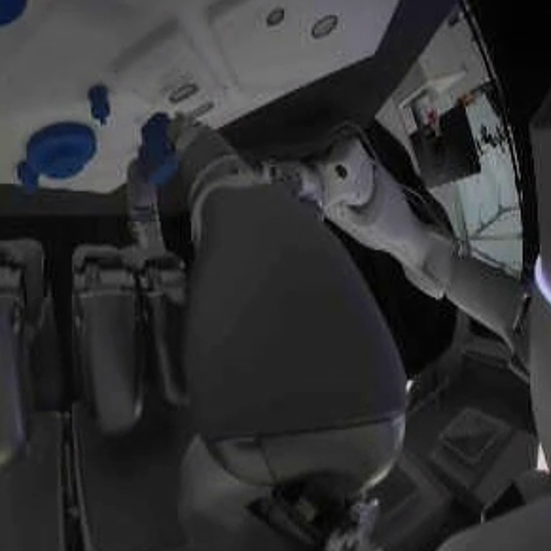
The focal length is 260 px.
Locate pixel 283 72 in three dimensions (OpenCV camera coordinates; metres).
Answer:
(0.015, -0.152, 0.215)

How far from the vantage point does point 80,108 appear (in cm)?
12.8

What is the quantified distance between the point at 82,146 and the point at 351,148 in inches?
15.59

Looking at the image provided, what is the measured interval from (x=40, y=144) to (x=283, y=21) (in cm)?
19.5

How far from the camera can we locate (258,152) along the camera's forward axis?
1.547 feet

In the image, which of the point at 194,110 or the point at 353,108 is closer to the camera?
the point at 194,110

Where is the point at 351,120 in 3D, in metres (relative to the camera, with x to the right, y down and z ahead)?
(0.174, -0.254, 0.506)

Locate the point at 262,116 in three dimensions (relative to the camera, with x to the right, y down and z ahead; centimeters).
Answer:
(-1.1, -16.6, 31.1)

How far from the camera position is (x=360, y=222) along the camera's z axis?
484mm

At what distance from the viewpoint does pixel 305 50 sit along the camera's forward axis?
189 millimetres

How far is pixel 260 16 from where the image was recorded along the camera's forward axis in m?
0.128

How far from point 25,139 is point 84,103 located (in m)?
0.057

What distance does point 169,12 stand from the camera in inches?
3.92

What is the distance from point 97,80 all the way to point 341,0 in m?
0.181

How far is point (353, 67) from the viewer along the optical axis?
272mm

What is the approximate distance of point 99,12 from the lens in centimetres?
7.4

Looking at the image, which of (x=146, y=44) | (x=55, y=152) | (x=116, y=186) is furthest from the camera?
(x=116, y=186)

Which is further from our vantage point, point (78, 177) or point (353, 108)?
point (353, 108)

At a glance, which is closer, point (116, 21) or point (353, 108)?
point (116, 21)

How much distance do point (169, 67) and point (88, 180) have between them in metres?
0.187

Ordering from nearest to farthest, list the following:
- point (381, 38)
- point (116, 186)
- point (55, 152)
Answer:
1. point (55, 152)
2. point (381, 38)
3. point (116, 186)

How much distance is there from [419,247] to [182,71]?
565 mm

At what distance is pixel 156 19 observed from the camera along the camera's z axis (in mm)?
99
